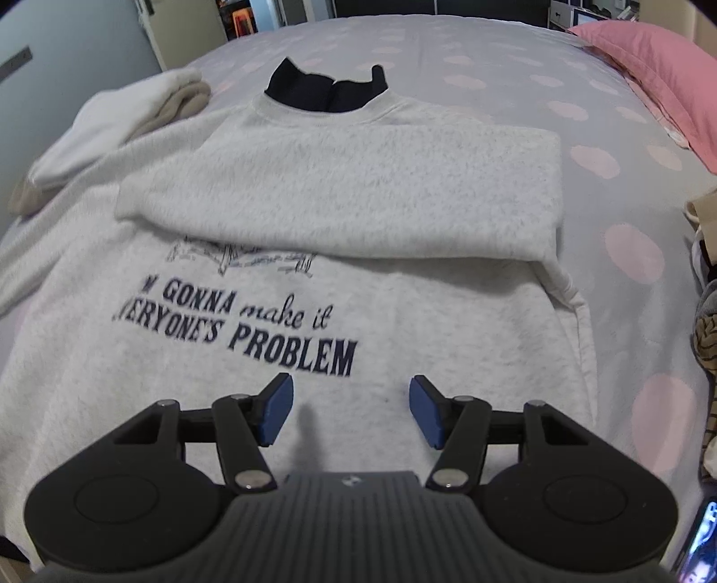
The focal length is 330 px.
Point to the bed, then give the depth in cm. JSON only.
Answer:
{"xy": [628, 251], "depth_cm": 21.1}

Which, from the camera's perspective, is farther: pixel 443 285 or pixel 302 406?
pixel 443 285

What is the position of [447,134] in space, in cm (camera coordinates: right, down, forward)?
(8.2, -15.2, 27.0)

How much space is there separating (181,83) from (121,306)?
1.498 feet

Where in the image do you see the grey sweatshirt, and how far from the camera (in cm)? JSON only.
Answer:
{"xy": [313, 322], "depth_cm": 19.2}

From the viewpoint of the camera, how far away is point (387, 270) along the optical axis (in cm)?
21.2

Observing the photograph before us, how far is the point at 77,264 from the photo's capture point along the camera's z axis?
0.830 feet

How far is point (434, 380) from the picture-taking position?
0.17 meters

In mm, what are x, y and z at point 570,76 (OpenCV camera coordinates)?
(426, -451, 453)

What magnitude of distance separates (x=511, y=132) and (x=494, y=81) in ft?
0.87

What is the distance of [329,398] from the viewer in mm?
168

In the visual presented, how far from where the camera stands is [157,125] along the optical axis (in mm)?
376

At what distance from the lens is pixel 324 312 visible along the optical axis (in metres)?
0.19

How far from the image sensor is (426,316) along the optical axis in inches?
7.55

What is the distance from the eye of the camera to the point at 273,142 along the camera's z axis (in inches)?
10.78

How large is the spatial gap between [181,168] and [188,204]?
52 mm

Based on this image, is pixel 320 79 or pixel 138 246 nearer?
pixel 138 246

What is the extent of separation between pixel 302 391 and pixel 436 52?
27.24 inches

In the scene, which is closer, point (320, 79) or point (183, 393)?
point (183, 393)
